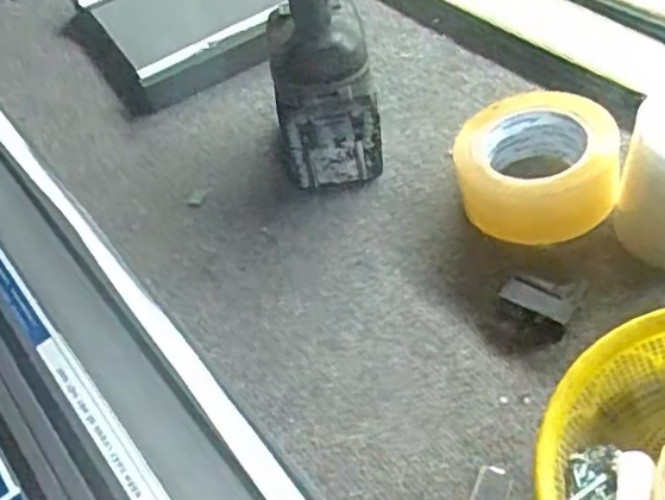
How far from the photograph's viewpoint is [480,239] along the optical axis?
56.5cm

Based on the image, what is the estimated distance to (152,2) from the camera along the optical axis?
0.787 metres

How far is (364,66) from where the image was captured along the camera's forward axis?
54.5 centimetres

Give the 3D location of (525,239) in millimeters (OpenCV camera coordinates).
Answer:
(144, -8, 556)

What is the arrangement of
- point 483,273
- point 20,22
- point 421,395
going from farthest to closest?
point 20,22 > point 483,273 > point 421,395

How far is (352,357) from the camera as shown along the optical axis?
0.515m

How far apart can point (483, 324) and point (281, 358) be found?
14.1 cm

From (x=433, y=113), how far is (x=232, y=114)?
0.184 m

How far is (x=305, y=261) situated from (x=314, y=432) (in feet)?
0.461

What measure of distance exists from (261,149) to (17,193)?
201 mm

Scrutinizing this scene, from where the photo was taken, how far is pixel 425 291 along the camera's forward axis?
54.8 centimetres

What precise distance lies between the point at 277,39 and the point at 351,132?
9.1cm

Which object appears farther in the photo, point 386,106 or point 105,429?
point 386,106

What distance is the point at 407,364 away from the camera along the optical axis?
0.507m

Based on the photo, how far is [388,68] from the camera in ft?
2.375

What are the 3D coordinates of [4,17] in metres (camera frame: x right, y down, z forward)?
(-0.350, -0.248, 0.802)

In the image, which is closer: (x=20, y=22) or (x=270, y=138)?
(x=270, y=138)

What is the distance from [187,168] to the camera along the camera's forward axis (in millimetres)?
654

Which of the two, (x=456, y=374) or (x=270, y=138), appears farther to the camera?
(x=270, y=138)

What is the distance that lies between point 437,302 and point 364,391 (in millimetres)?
88

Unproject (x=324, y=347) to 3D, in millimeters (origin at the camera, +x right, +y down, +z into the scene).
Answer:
(-6, 67, 522)

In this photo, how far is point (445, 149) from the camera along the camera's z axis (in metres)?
0.634

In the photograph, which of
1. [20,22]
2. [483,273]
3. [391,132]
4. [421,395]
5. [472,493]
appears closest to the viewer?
[472,493]
